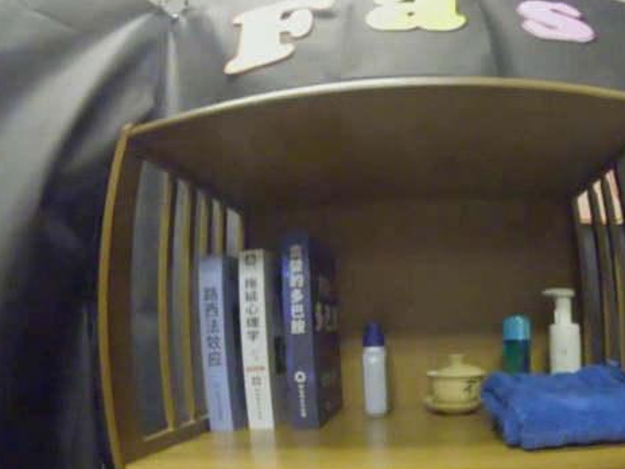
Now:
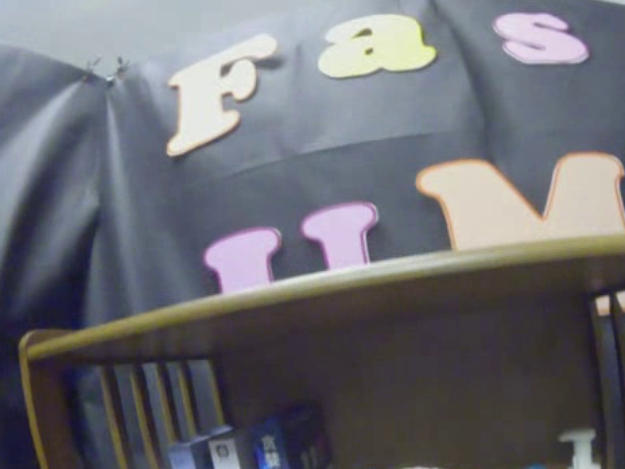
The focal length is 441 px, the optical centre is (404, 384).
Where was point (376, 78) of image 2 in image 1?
[412, 34]
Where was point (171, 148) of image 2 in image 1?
[228, 68]
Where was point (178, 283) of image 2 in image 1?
hidden
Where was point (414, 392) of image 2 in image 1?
[417, 258]
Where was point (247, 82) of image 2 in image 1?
[303, 25]
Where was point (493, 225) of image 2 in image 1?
hidden
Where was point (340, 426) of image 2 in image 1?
[346, 283]
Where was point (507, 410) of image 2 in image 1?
[496, 281]
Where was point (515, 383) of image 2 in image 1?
[505, 260]
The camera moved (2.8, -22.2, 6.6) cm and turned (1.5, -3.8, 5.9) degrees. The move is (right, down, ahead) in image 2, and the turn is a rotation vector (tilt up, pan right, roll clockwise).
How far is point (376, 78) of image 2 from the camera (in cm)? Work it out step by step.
Match in image 1: (412, 34)
Lens distortion: too large to triangulate
Depth by eye: about 62.9 cm
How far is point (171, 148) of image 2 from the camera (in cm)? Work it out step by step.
Match in image 1: (228, 68)
Lens distortion: too large to triangulate
Depth by eye: about 67.0 cm
